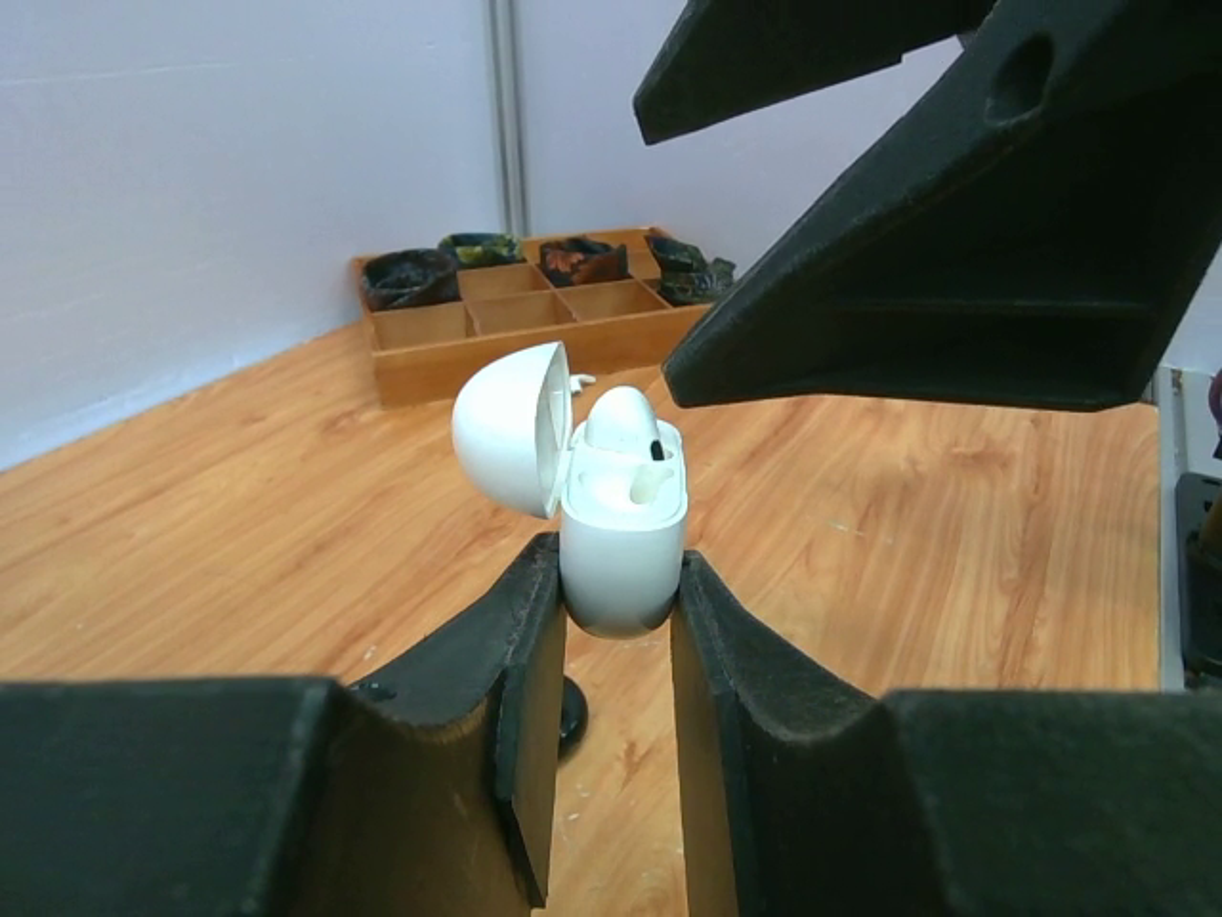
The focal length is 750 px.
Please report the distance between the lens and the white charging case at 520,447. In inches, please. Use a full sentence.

From where the picture was taken, the white charging case at 520,447 is about 4.3 in away.

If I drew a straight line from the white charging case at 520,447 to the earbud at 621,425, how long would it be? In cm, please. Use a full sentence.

The straight-line distance between the white charging case at 520,447 and the earbud at 621,425 is 2.2 cm.

